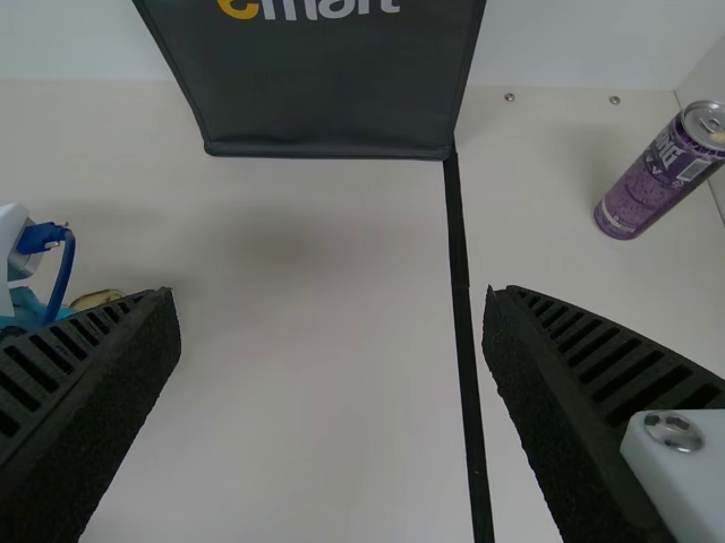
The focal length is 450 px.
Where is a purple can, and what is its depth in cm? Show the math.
Pixel: (664, 170)
Endpoints: (645, 149), (689, 193)
Apparent span = √((689 − 645)² + (193 − 149)²) = 62 px
True span ≈ 5.7 cm
Depth = focal length × true span / apparent span = 450 × 5.7 / 62 = 41.4 cm
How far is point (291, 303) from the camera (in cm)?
46.2
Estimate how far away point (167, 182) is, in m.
0.524
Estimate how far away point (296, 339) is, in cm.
44.6
